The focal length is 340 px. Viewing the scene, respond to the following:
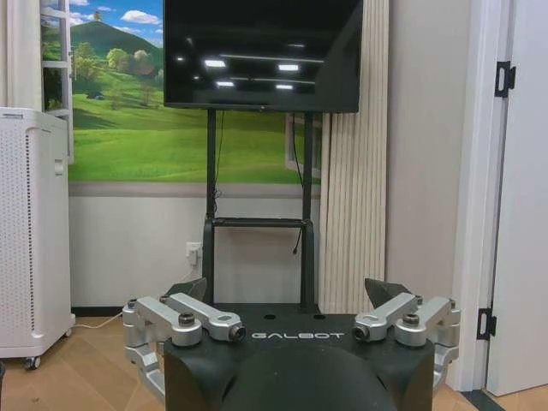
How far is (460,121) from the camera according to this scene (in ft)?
4.213

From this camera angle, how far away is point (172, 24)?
5.087 ft

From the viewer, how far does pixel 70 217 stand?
71.51 inches

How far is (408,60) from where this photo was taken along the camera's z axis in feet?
5.334

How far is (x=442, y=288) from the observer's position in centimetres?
139.4

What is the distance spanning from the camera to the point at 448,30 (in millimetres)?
1344

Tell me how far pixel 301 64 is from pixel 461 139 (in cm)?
79.4

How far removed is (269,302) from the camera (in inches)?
77.06

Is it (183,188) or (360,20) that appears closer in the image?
(360,20)

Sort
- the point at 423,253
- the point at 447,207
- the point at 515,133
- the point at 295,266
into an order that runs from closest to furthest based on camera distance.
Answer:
the point at 515,133, the point at 447,207, the point at 423,253, the point at 295,266

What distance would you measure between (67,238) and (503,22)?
1.985 m

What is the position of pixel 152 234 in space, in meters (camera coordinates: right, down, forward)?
(-0.653, 0.144, 1.866)

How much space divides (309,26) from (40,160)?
1.319 m

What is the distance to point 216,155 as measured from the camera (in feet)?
6.077

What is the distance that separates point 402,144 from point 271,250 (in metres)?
0.903

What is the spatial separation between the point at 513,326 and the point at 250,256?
124.7 centimetres

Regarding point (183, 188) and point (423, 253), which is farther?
point (183, 188)

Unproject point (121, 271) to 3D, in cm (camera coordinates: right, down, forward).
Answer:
(-83.3, 35.1, 187.0)

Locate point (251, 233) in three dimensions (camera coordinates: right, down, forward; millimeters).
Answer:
(-106, 142, 1914)

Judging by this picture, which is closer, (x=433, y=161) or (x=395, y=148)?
(x=433, y=161)

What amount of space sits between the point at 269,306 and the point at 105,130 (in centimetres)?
130.5

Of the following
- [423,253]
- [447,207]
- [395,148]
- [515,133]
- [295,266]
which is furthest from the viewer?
[295,266]

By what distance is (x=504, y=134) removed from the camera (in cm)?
120.1
